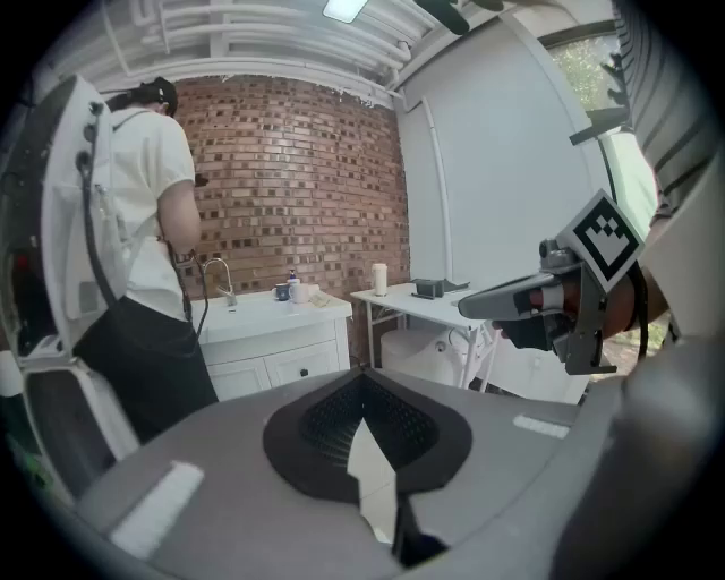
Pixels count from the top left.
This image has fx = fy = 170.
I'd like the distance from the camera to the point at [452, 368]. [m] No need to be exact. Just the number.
0.68
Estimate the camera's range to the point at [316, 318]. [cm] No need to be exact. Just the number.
60
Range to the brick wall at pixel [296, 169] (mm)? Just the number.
932
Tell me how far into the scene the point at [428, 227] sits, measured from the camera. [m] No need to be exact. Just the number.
1.31
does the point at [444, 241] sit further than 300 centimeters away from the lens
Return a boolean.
False
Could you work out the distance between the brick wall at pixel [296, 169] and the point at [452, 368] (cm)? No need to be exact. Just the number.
143
